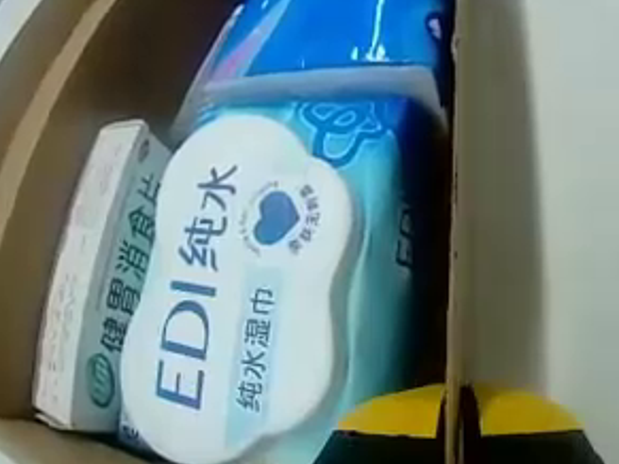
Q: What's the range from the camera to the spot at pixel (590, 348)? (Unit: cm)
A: 14 centimeters
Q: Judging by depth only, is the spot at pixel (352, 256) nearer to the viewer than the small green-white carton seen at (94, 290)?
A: yes
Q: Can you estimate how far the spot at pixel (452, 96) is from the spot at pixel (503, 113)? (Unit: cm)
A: 5 centimeters
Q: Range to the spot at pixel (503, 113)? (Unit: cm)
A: 18 centimeters
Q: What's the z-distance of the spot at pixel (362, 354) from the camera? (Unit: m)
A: 0.12 meters
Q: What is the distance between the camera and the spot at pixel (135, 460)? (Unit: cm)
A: 13 centimeters
